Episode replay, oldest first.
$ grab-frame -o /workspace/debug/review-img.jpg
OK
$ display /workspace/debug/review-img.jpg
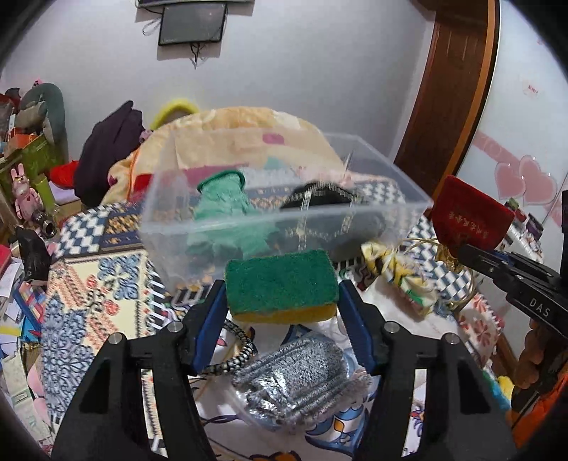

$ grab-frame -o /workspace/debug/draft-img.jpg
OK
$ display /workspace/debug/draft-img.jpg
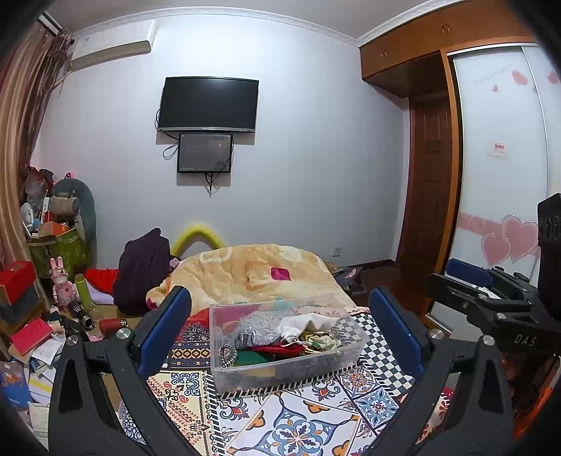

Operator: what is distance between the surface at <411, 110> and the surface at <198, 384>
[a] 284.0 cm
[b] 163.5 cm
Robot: [a] 284.0 cm
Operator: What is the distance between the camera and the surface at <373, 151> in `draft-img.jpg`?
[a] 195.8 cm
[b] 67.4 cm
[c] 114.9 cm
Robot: [a] 195.8 cm
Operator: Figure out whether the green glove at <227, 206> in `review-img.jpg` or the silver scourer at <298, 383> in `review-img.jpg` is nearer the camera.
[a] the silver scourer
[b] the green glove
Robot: [a] the silver scourer
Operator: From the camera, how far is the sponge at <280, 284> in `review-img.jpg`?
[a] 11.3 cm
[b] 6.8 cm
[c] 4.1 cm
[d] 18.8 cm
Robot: [a] 11.3 cm
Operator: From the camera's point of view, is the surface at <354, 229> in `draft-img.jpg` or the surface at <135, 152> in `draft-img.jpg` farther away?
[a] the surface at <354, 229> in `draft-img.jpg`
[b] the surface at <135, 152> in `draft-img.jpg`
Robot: [a] the surface at <354, 229> in `draft-img.jpg`
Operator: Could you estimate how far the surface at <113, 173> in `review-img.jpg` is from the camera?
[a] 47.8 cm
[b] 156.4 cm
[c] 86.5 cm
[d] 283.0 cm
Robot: [a] 47.8 cm
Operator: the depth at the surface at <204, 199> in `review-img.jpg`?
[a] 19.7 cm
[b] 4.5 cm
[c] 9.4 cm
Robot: [a] 19.7 cm
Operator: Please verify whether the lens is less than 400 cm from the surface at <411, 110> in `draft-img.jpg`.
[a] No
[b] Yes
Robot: [b] Yes
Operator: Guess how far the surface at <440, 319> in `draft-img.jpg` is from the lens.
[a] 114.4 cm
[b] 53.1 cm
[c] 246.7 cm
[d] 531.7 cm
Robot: [a] 114.4 cm
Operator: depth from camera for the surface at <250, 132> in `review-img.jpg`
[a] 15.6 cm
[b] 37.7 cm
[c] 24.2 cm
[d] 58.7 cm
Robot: [c] 24.2 cm
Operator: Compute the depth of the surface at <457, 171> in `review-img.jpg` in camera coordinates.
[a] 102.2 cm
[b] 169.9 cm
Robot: [a] 102.2 cm
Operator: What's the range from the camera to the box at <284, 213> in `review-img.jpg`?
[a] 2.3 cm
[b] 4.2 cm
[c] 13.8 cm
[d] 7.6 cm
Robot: [c] 13.8 cm
